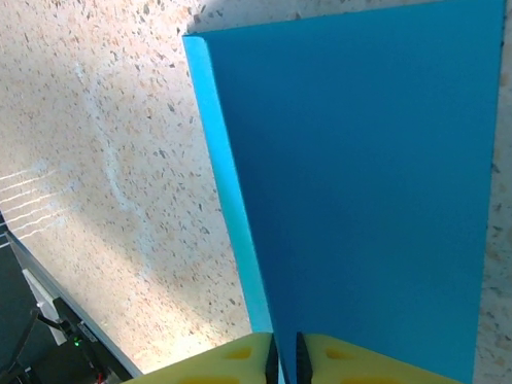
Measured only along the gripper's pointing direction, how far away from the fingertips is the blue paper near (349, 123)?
0.5 cm
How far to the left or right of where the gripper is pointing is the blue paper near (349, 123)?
1.1 cm to the right
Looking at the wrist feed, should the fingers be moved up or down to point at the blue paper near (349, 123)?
up
